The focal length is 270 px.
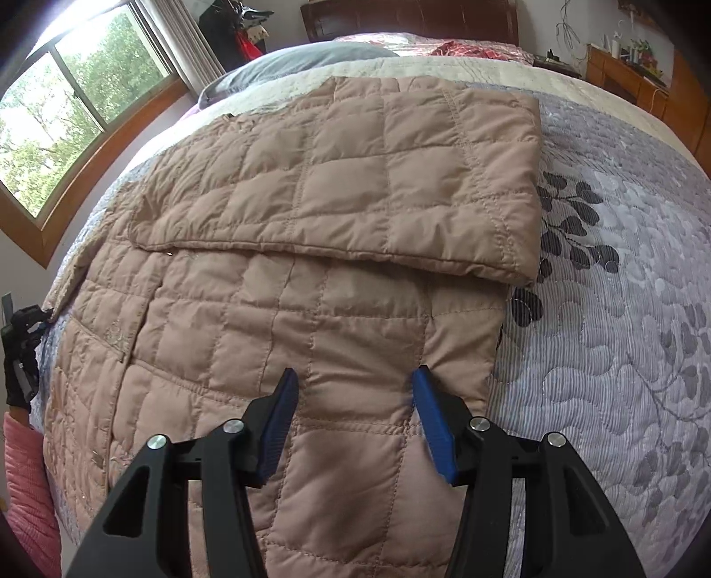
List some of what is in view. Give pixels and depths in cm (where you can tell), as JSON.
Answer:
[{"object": "grey patterned quilt", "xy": [622, 311]}, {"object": "beige quilted jacket", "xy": [310, 248], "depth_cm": 13.5}, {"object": "grey pillow", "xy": [302, 62]}, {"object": "wooden cabinet", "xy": [640, 84]}]

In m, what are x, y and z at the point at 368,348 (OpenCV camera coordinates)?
(0.006, 0.019, 0.116)

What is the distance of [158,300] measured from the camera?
168mm

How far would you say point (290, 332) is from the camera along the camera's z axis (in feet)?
0.421

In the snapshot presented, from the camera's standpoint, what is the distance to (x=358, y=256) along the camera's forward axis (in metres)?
0.127

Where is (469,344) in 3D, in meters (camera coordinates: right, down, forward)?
(0.047, 0.016, 0.106)

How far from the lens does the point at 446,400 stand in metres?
0.087

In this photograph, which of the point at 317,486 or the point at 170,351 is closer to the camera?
the point at 317,486

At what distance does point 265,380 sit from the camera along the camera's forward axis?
0.396 ft

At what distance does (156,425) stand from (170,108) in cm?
202.1

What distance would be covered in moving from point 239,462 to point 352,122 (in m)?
0.207

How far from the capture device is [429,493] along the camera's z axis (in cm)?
8.3

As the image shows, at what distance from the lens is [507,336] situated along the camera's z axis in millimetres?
118

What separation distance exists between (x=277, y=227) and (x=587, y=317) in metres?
0.179

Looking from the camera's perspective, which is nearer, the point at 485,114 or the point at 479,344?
the point at 479,344

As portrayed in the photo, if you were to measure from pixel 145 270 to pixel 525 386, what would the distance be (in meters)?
0.293

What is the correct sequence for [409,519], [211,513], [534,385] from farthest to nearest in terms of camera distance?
[534,385]
[409,519]
[211,513]

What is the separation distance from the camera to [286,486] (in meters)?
0.097
